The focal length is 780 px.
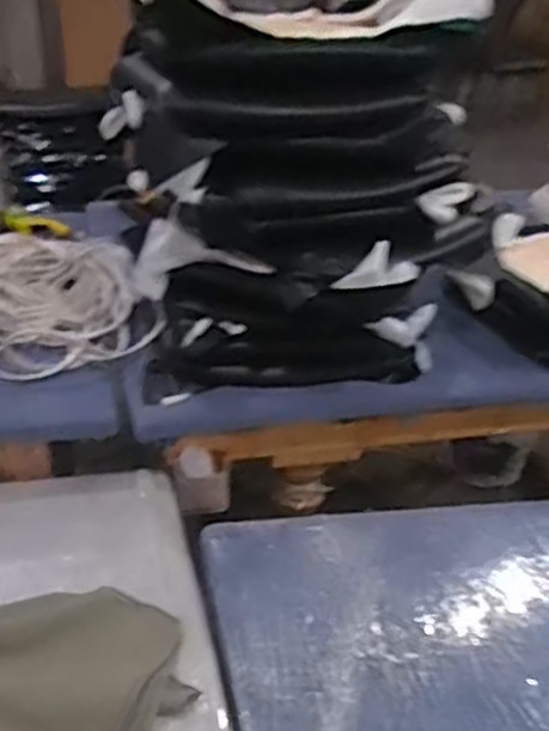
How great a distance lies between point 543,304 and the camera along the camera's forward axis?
5.050 ft

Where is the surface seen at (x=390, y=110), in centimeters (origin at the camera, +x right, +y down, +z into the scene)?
(16.8, -36.9, 132.0)

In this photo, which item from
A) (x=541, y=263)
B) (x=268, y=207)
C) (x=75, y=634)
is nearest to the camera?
(x=75, y=634)

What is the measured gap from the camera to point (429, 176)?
1.391m

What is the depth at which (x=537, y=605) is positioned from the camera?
1.164 meters

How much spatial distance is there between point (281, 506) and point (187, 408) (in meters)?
0.340

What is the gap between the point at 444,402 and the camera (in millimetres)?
1466

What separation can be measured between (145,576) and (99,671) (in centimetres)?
20.5

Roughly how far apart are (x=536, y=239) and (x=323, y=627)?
1.042 meters

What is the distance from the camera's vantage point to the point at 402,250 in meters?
1.464

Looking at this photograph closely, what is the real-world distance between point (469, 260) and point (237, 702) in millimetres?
949

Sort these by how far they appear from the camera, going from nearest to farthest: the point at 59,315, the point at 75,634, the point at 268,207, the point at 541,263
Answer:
the point at 75,634 < the point at 268,207 < the point at 59,315 < the point at 541,263

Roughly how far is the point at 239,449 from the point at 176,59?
2.005 feet

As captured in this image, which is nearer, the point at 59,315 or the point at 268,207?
the point at 268,207

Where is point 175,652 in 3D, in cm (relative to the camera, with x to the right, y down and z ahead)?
(-13.5, 39.2, 100.4)

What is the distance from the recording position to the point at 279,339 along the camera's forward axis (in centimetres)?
138.9

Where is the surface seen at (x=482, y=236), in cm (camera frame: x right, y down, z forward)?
(37.1, -21.7, 154.5)

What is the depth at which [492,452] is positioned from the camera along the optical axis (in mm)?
2470

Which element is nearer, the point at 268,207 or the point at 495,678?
the point at 495,678

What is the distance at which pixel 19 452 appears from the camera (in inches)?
52.25

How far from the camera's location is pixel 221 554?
1.212 m

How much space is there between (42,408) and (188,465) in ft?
0.902
